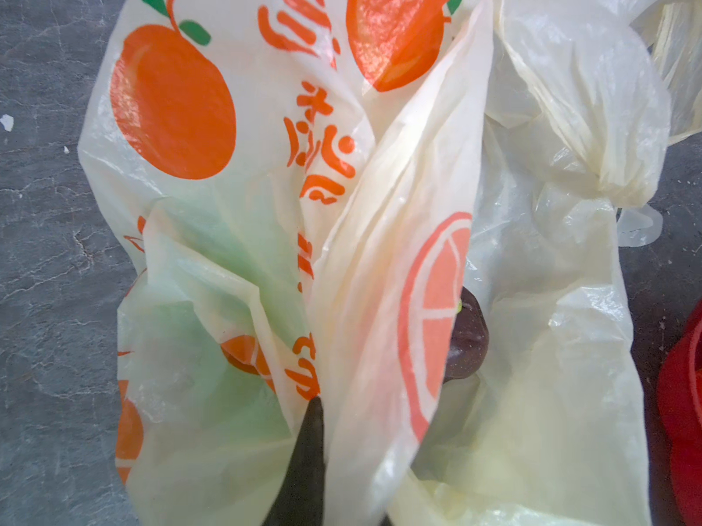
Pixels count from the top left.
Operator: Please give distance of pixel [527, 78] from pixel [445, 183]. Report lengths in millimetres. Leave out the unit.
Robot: 78
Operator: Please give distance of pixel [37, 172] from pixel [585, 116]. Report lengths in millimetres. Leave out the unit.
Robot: 272
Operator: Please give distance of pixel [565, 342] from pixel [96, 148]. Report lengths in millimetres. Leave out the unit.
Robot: 233
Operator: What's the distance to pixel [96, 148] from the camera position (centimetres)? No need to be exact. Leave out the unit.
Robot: 10
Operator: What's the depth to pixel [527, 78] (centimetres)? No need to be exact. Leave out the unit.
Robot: 11
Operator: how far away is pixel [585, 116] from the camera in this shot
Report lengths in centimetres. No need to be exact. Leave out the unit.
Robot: 13
